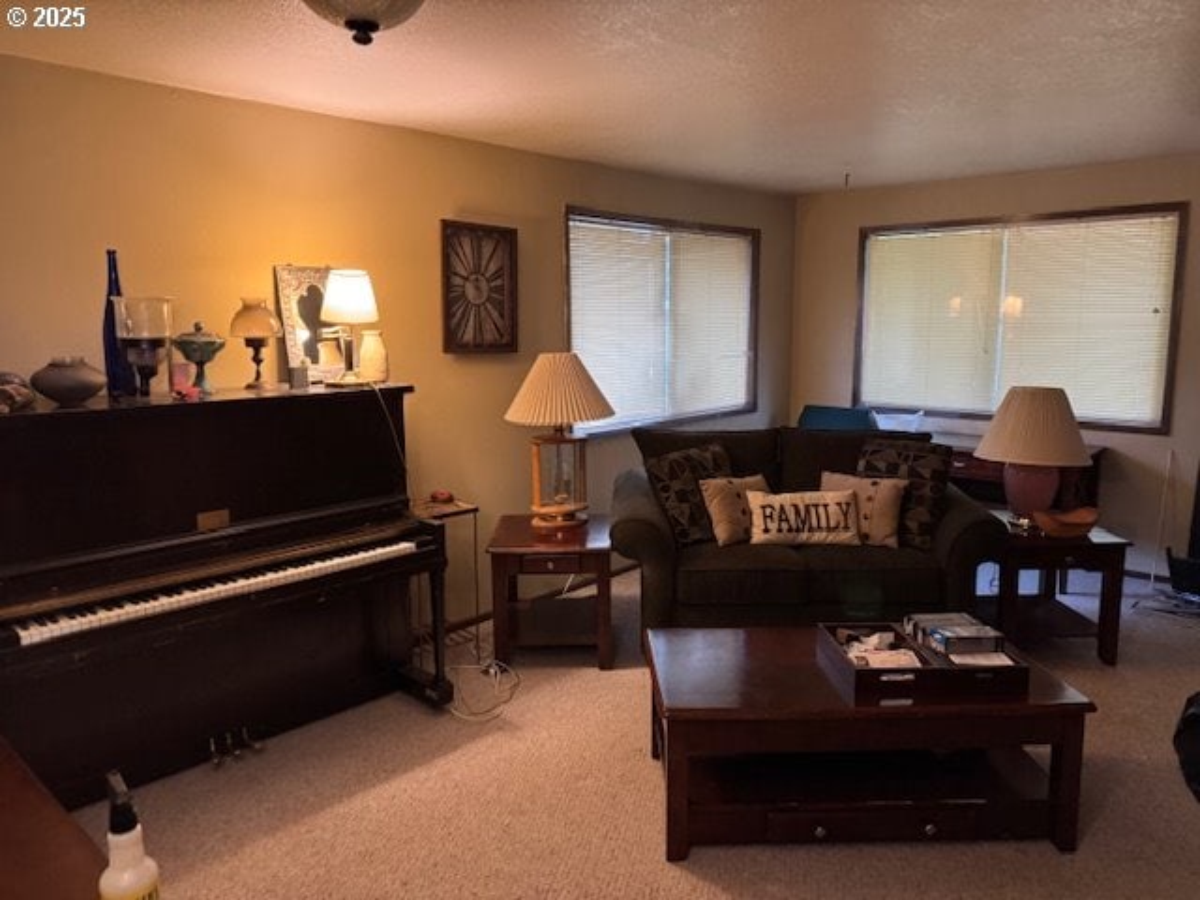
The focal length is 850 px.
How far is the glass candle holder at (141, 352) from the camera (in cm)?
263.1
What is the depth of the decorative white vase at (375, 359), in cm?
325.2
